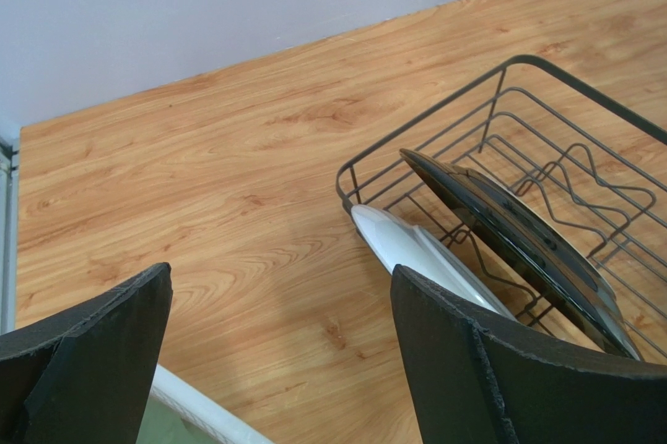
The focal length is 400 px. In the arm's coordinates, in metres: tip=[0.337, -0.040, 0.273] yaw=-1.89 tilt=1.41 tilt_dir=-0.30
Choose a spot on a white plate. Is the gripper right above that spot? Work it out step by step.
White plate: at (402, 243)
Where the gripper would land: (315, 390)
Offset right in the image: about 0.066 m
Offset up in the image: about 0.064 m
Image right, in the arm's axes = (cos(yaw), sin(yaw)) = (cos(-1.89), sin(-1.89)) = (-0.314, -0.949)
Image up, in the arm's axes = (-sin(yaw), cos(yaw)) = (0.949, -0.314)
Move = offset right * image right + offset up * image up = 0.066 * (-0.314, -0.949) + 0.064 * (0.949, -0.314) = (0.040, -0.083) m
Target = tip + move = (0.337, -0.040) + (0.040, -0.083) = (0.377, -0.123) m
Distance to move = sqrt(0.040^2 + (-0.083)^2) = 0.092 m
Lined up (within 0.02 m)? 0.092 >= 0.02, so no
